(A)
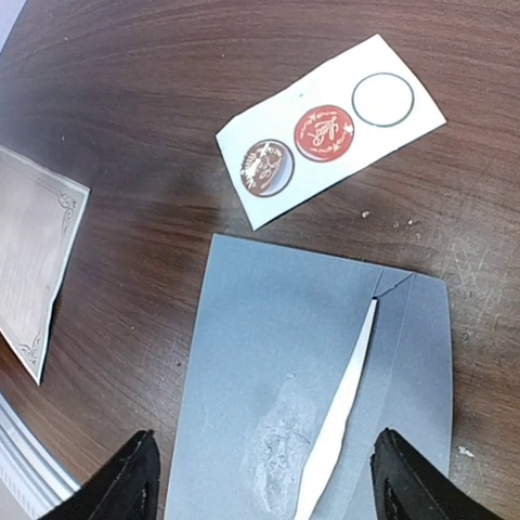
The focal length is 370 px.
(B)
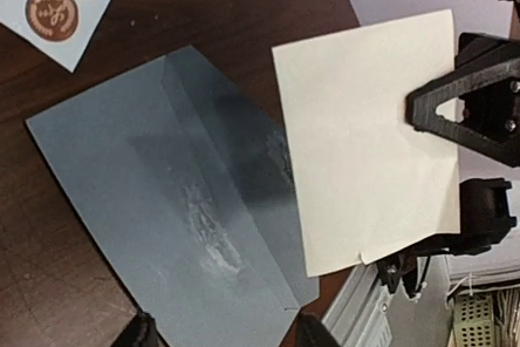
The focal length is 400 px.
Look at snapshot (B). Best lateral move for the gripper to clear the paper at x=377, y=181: left.
